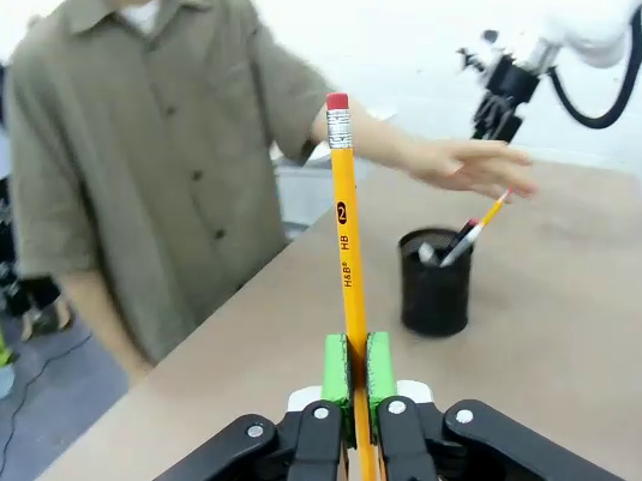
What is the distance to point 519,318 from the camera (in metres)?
0.466

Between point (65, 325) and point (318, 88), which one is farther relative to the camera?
point (65, 325)

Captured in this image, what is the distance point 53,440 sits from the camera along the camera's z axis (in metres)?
1.356

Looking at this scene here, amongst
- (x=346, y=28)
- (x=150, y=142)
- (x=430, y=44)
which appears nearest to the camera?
(x=150, y=142)

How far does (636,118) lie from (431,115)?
0.895m

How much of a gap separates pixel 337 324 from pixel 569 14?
20.12 inches

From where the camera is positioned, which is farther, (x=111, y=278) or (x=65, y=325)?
(x=65, y=325)

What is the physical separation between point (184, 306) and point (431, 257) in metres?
0.429

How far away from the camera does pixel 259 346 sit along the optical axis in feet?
1.607

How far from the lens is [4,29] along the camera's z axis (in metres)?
2.465

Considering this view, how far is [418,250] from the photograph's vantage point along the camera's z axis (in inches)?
18.00

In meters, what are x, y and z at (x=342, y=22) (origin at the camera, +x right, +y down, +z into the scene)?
(0.090, -0.989, 1.801)

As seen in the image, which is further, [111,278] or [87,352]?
[87,352]

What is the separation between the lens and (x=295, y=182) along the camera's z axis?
7.686 feet

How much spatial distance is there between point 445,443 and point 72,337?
2.277 meters

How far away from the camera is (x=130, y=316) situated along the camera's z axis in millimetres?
683

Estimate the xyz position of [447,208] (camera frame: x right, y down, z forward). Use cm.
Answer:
(21.5, -5.6, 72.3)

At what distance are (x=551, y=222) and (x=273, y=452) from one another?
2.206 feet

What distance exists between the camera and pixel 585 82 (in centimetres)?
143.5

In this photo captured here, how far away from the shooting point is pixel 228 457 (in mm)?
86

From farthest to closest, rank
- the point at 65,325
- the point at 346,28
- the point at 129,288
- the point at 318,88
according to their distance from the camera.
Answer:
the point at 65,325 > the point at 346,28 > the point at 318,88 > the point at 129,288

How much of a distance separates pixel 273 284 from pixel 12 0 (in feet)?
11.156

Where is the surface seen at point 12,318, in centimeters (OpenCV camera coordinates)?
(-186.6, 46.4, 213.3)
